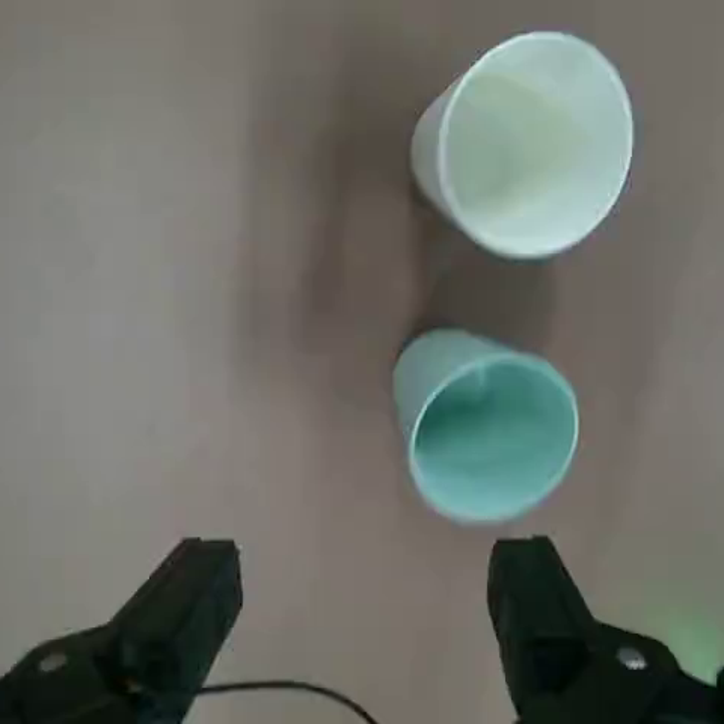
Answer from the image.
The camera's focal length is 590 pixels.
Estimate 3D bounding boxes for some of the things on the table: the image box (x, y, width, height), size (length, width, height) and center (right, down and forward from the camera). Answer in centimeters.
white cup: [410, 32, 224, 226]; [7.4, 7.2, 8.2]; [5.9, -9.1, 24.7] cm
teal cup: [394, 329, 185, 194]; [7.5, 7.3, 8.3]; [5.0, 2.0, 28.2] cm

